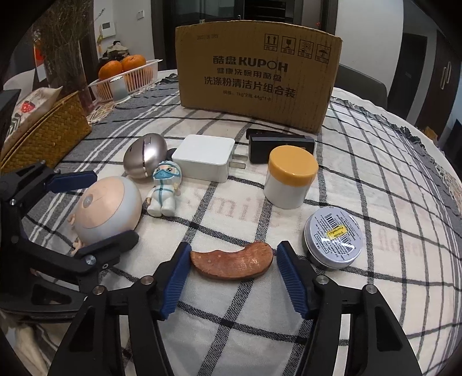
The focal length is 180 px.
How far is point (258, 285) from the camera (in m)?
0.109
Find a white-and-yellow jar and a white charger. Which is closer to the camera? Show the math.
White-and-yellow jar: at (292, 167), depth ≈ 12.4 cm
White charger: at (202, 157), depth ≈ 15.4 cm
Depths: 12.4 < 15.4
Closer: white-and-yellow jar
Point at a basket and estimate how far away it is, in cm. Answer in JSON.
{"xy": [138, 77], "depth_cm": 37.1}
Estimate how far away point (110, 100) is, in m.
0.377
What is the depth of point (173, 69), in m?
1.391
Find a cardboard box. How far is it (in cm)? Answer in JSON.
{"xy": [268, 71], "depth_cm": 18.2}
